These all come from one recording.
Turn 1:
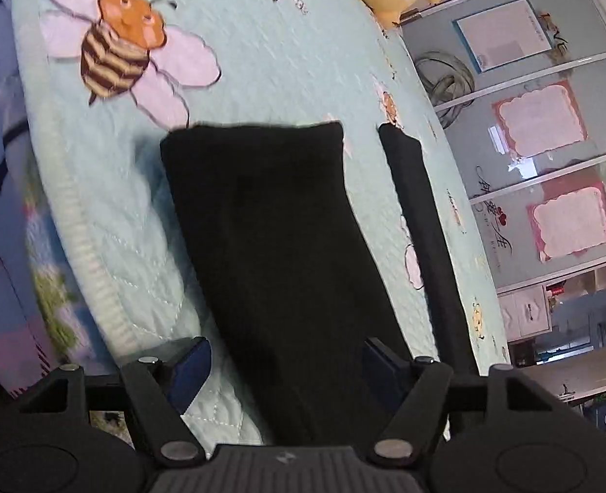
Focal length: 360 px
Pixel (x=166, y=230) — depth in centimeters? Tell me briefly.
About 17 centimetres from the camera.
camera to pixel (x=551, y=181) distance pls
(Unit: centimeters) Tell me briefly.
197 centimetres from the camera.
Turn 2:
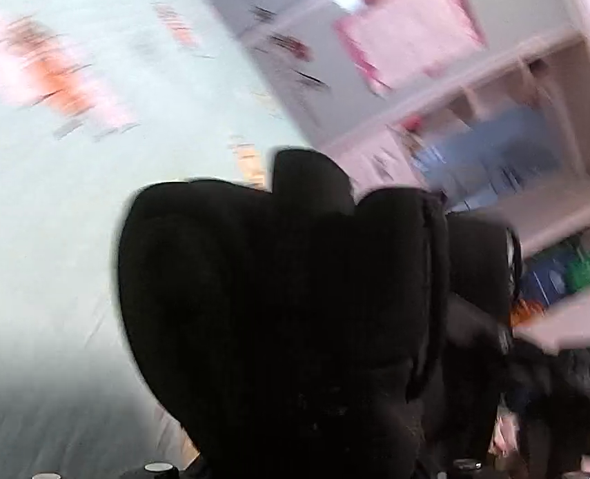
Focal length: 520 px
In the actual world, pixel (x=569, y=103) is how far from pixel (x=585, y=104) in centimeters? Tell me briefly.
About 16 centimetres, straight-line.
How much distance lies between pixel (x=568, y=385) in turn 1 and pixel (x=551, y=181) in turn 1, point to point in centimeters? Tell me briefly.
About 161 centimetres, straight-line.
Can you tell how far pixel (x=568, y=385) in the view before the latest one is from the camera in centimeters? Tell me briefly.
Close to 218 centimetres.
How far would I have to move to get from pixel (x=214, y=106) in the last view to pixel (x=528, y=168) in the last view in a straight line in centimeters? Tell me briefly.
308 centimetres or so.
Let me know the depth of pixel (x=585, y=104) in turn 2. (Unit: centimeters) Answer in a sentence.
The camera is 271 centimetres from pixel (x=585, y=104) in turn 2.
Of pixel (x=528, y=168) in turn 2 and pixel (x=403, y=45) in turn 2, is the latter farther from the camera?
Nope.
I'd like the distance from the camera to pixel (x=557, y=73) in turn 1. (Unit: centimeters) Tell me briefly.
Depth: 174 centimetres.
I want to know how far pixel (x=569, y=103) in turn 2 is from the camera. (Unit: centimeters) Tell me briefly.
About 287 centimetres from the camera.
